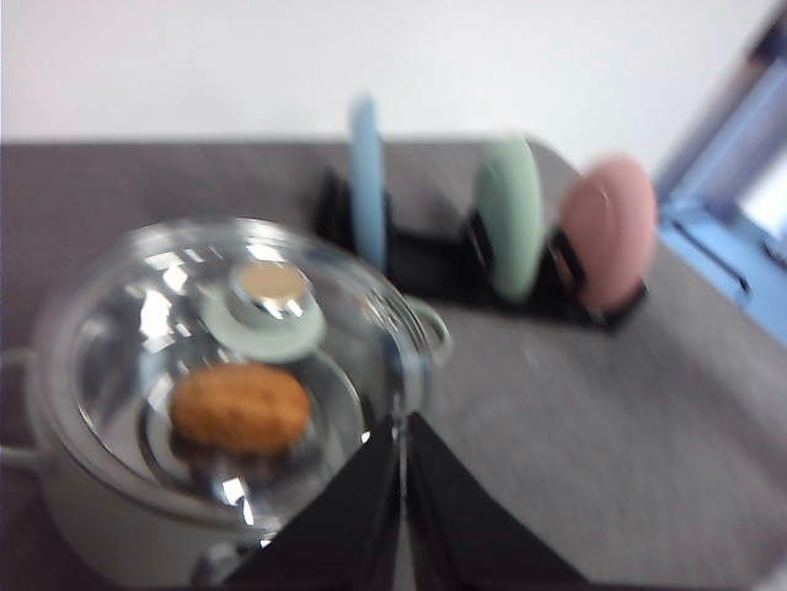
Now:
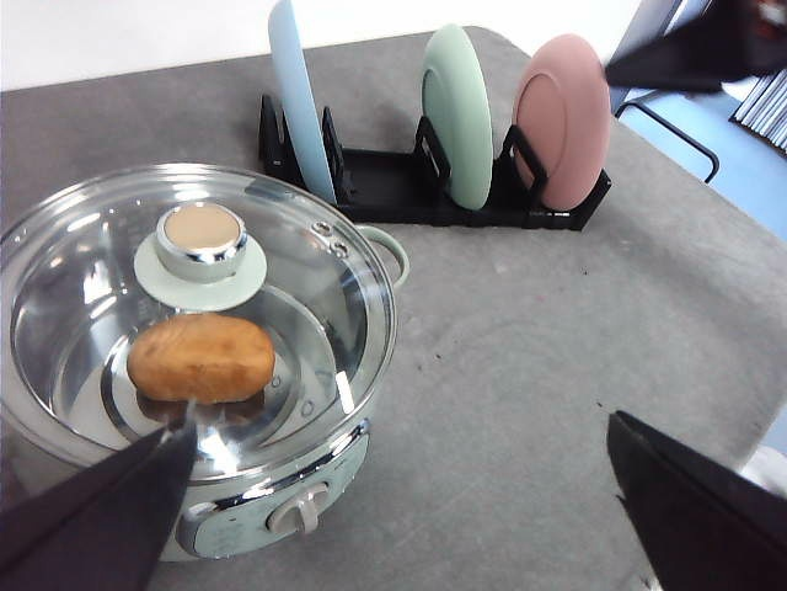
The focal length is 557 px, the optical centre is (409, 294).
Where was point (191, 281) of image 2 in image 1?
[251, 328]
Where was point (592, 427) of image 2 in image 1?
[610, 533]
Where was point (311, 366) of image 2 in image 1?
[338, 431]
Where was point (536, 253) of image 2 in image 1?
[567, 348]
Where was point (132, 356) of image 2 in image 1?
[177, 394]
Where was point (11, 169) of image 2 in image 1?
[88, 206]
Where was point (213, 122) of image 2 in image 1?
[276, 188]
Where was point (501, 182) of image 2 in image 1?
[540, 278]
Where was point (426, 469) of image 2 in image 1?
hidden
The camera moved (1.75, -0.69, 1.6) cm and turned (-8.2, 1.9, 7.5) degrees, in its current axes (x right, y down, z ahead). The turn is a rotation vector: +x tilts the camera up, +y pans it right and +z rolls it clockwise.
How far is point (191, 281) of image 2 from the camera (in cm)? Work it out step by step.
In image 1: (251, 328)
Lens distortion: small
With the camera's turn undone = (251, 328) rotated by (8.2, -1.9, -7.5) degrees = (232, 270)
Shift in x = 232 - 191 = 41 px
Pixels from centre = 232 - 409 = -177 px
Depth = (focal length * move right - pixels from centre * move ahead) / shift = (557 * 1.75 - (-177) * 1.6) / 41 = (974.75 - (-283.2)) / 41 = 1257.95 / 41 = 30.7 cm
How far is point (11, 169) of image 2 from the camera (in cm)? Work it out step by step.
In image 1: (88, 206)
Lens distortion: small
With the camera's turn undone = (88, 206) rotated by (8.2, -1.9, -7.5) degrees = (39, 166)
Shift in x = 39 - 11 = 28 px
Pixels from centre = 39 - 409 = -370 px
Depth = (focal length * move right - pixels from centre * move ahead) / shift = (557 * 1.75 - (-370) * 1.6) / 28 = (974.75 - (-592)) / 28 = 1566.75 / 28 = 56.0 cm
